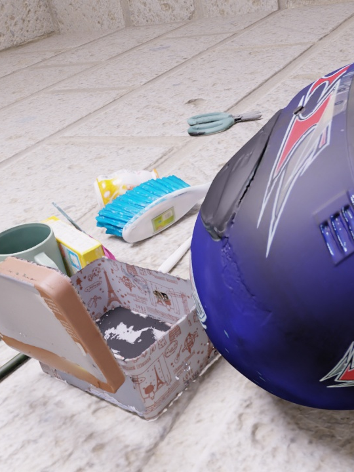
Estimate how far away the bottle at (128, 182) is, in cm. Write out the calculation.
Edges: (97, 200), (156, 170)
Real size parallel to the image plane: about 11.0 cm
Size in the image = sqrt((156 - 97)^2 + (200 - 170)^2) = 66 px
Focal length: about 600 px
Distance from the camera = focal length * real size / size in the image = 600 * 11.0 / 66 = 100.0 cm
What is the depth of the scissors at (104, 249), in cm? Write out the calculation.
Edges: (52, 202), (113, 259)
Real size parallel to the image plane: about 11.1 cm
Size in the image = sqrt((113 - 52)^2 + (259 - 202)^2) = 83 px
Distance from the camera = focal length * real size / size in the image = 600 * 11.1 / 83 = 80.2 cm
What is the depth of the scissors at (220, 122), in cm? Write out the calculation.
Edges: (188, 127), (261, 114)
Real size parallel to the image plane: about 16.1 cm
Size in the image = sqrt((261 - 188)^2 + (127 - 114)^2) = 74 px
Distance from the camera = focal length * real size / size in the image = 600 * 16.1 / 74 = 130.5 cm
